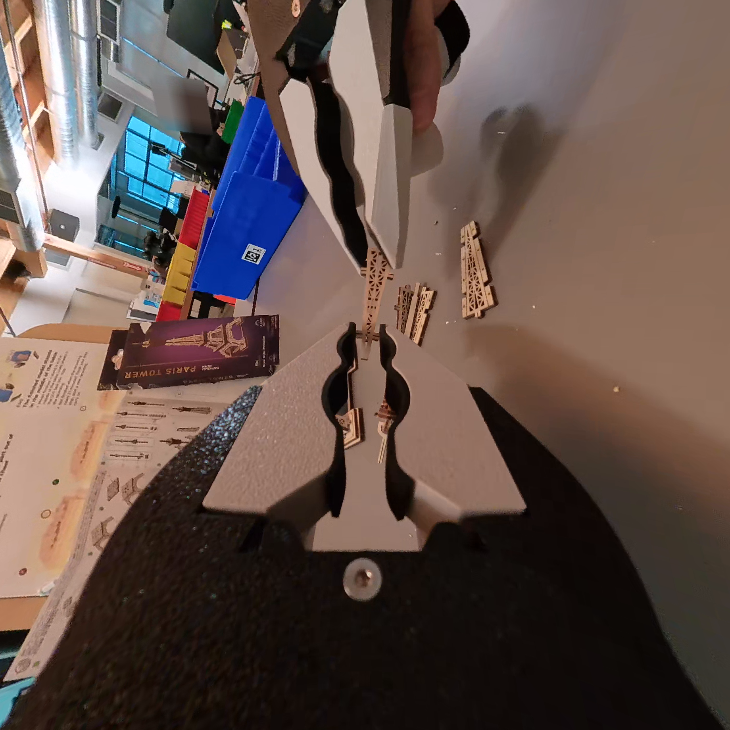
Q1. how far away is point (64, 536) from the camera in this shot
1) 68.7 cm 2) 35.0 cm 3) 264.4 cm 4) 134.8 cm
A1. 2

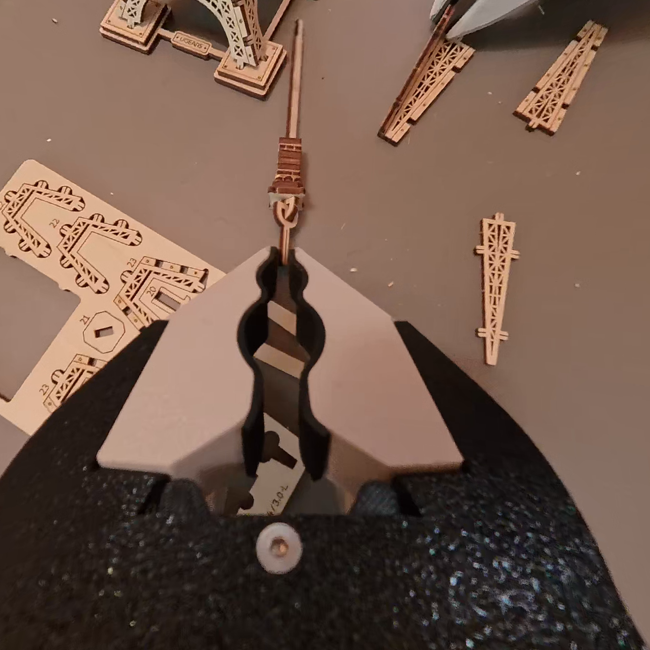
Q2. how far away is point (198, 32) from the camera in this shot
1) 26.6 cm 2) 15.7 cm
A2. 2

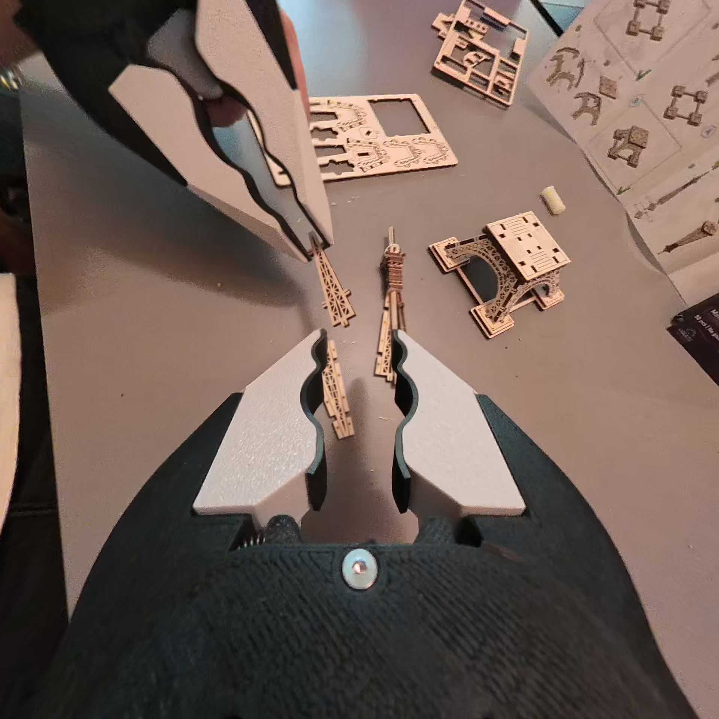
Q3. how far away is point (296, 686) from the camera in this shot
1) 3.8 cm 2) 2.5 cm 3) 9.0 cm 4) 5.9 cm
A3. 1

